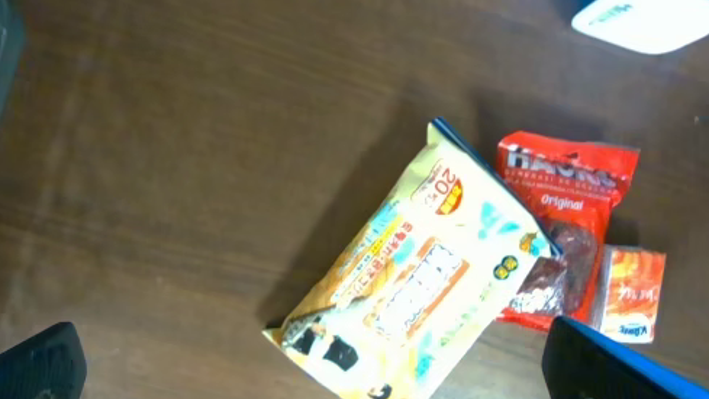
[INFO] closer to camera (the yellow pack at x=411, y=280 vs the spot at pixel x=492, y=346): the yellow pack at x=411, y=280
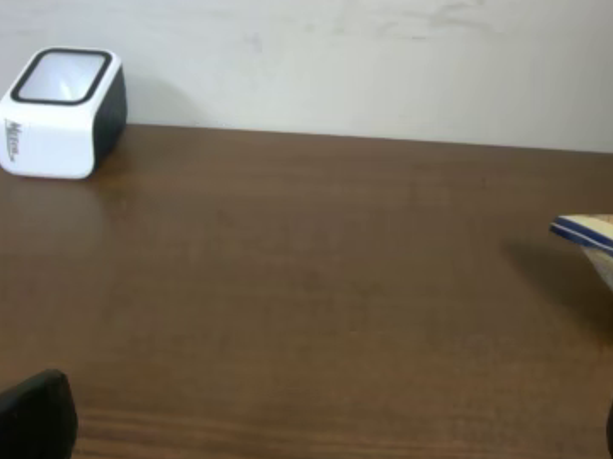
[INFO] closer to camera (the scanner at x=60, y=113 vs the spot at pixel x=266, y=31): the scanner at x=60, y=113
